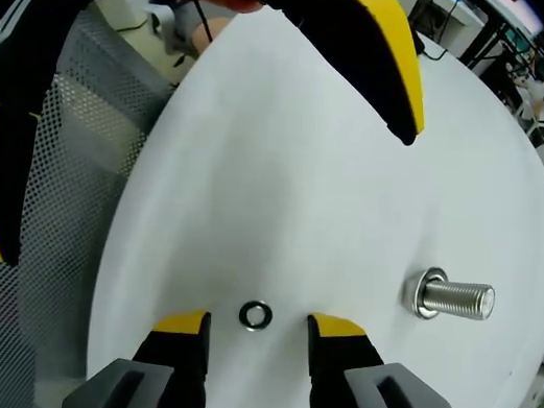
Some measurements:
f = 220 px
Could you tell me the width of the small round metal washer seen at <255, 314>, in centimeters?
2.0 cm.
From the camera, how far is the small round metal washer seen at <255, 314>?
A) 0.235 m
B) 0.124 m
B)
